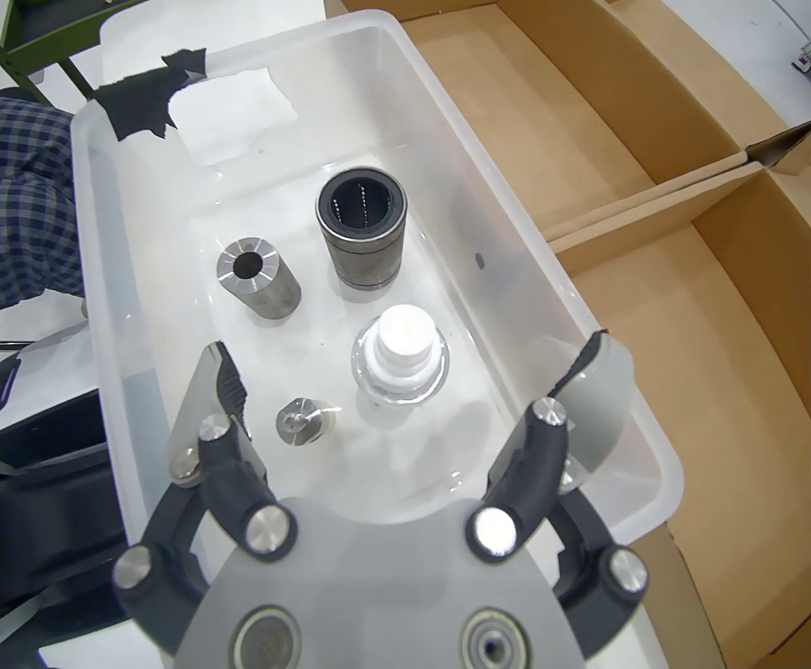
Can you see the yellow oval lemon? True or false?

false

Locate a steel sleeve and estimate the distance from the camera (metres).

(256, 275), 0.18 m

